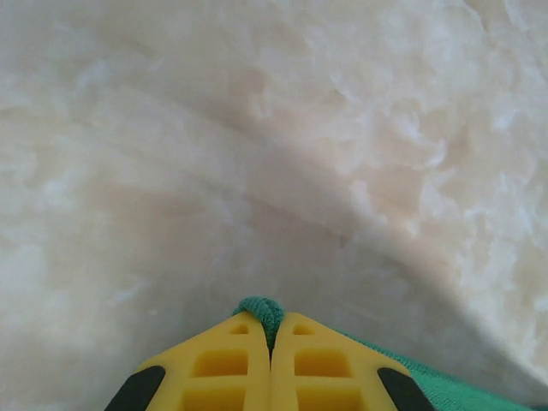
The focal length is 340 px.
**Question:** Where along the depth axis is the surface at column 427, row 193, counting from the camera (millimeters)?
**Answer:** 216

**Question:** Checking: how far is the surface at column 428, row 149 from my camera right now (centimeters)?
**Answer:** 21.5

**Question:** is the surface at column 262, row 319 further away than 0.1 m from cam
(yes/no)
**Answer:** No

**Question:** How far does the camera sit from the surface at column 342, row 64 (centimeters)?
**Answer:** 19.6

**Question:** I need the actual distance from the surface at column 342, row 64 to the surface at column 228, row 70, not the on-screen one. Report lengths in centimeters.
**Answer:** 6.8

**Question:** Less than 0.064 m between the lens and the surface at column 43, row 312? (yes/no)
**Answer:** No

